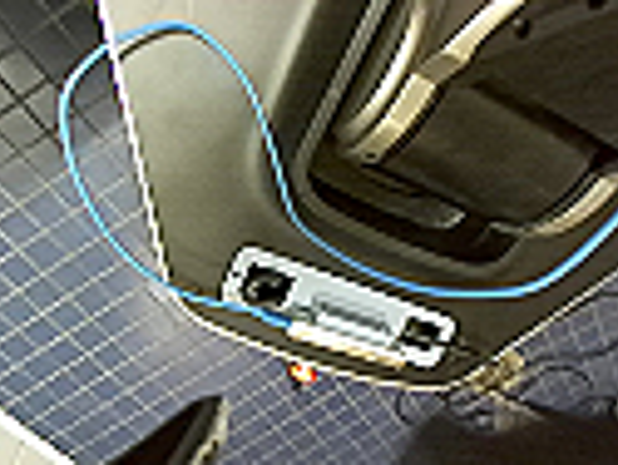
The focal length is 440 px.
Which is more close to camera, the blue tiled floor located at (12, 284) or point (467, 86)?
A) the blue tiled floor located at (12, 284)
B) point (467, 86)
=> B) point (467, 86)
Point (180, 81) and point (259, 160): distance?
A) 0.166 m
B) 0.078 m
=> B) 0.078 m
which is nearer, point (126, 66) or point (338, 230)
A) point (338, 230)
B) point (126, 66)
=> B) point (126, 66)
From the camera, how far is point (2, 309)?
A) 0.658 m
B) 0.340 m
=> A) 0.658 m
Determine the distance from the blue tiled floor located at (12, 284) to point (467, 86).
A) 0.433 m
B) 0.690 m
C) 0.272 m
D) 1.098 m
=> B) 0.690 m
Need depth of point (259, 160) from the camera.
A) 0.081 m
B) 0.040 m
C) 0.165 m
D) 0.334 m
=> D) 0.334 m
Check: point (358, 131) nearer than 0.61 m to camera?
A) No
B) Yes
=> B) Yes
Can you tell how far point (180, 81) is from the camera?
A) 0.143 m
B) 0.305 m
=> B) 0.305 m
